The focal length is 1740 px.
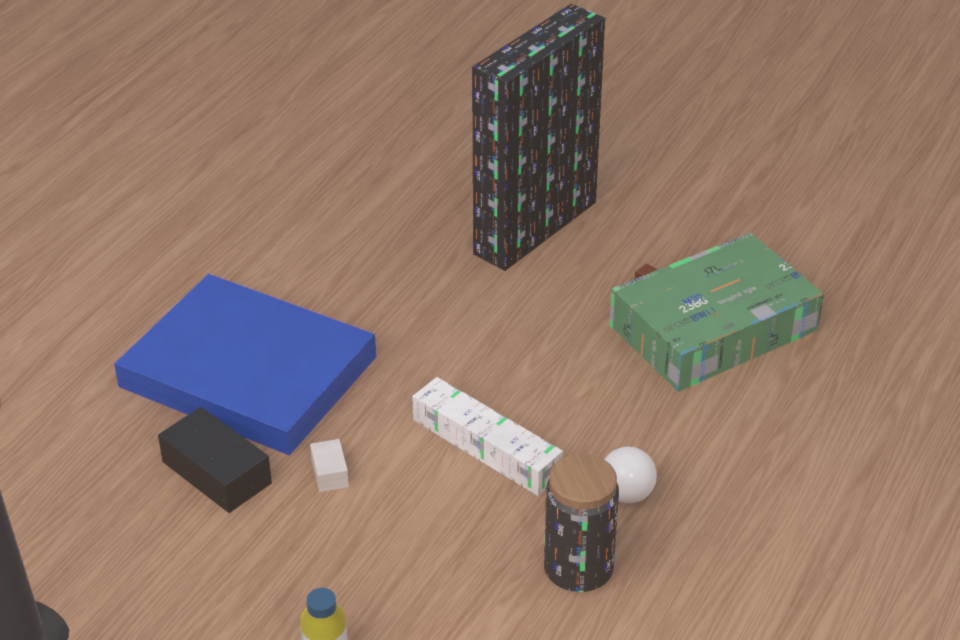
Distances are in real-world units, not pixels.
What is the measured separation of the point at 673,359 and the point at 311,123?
2.484 feet

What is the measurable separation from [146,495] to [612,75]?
107.0 centimetres

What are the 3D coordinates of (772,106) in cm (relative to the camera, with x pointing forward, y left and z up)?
(262.0, -44.2, 32.2)

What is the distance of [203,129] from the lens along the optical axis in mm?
2578

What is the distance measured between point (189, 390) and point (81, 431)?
140 mm

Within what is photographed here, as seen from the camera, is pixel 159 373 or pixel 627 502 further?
pixel 159 373

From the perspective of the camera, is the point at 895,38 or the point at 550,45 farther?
the point at 895,38

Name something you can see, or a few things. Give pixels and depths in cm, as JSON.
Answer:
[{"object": "box", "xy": [536, 134], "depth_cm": 223.3}]

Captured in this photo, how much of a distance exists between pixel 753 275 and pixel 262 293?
24.74 inches

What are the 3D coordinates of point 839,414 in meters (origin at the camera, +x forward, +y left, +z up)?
(2.110, -0.437, -0.115)

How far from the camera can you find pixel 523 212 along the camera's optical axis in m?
2.292

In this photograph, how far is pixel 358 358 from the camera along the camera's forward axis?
2144mm

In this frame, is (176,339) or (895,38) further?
(895,38)

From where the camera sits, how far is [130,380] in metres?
2.128

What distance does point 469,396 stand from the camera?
2.076m

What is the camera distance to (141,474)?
2036mm

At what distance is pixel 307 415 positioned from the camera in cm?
206.6

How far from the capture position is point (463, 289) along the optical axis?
7.524ft
